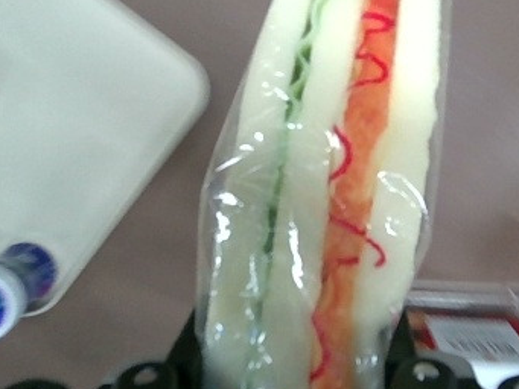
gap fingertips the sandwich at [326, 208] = 37 mm
